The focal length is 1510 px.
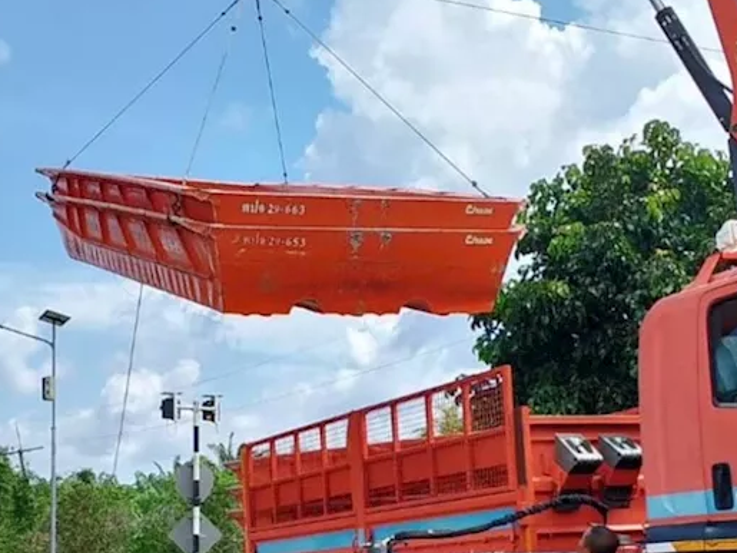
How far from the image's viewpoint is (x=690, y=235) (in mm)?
17870

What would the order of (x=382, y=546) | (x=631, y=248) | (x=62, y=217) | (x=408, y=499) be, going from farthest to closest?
(x=631, y=248) > (x=62, y=217) > (x=408, y=499) > (x=382, y=546)

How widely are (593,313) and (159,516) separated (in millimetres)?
36922

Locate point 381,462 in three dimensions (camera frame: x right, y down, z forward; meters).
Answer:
(0.09, 1.29, 10.42)

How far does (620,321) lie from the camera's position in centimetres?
1739

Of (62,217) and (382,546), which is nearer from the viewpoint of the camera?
(382,546)

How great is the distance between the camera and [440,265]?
11.1m

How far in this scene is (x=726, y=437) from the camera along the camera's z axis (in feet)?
24.0

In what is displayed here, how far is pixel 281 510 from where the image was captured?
11.9 m

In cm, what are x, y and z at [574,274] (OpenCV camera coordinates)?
(238, -2, 1760)

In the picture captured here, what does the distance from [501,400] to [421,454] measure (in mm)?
1033

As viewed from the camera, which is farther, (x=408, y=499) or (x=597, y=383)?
(x=597, y=383)

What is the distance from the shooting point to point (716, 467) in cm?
733

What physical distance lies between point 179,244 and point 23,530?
51268 mm

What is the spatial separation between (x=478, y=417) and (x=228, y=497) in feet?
107

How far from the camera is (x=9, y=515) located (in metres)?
62.3

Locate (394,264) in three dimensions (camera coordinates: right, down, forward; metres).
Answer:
(0.18, -0.08, 10.97)

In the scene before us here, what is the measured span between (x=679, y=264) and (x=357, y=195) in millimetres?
7682

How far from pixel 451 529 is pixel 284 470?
9.08ft

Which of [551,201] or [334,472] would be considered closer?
[334,472]

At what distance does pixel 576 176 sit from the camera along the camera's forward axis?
18.6 m

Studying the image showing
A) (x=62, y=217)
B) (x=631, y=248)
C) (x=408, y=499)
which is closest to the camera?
(x=408, y=499)

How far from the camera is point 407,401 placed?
394 inches
